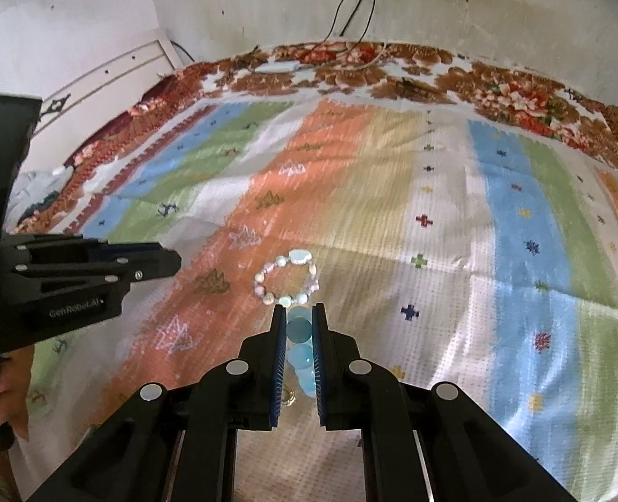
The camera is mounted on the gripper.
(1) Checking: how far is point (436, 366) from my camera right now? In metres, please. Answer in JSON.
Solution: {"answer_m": 0.192}
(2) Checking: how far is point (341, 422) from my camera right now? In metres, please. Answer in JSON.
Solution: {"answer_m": 0.064}
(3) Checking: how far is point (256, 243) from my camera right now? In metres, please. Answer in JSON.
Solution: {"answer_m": 0.305}
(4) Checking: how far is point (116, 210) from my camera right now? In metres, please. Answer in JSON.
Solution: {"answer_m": 0.387}
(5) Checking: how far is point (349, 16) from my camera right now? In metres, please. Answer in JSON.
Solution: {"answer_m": 0.667}
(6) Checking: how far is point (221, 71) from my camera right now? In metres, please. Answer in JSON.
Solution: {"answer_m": 0.815}
